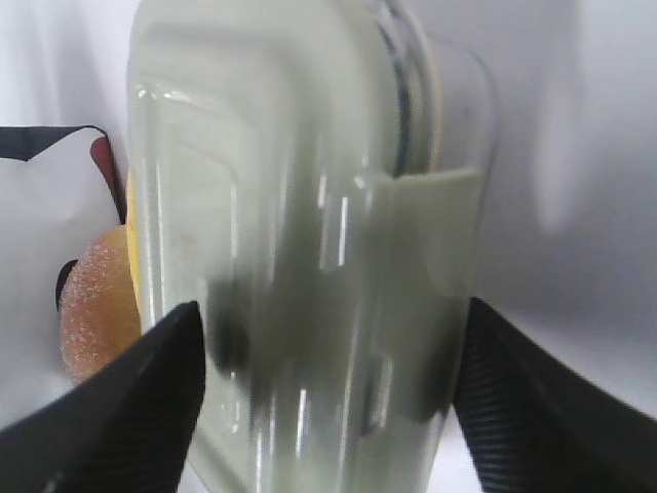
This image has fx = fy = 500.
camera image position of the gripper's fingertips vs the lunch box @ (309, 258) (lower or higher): lower
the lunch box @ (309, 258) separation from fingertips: 0.040 m
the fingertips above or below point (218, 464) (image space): above
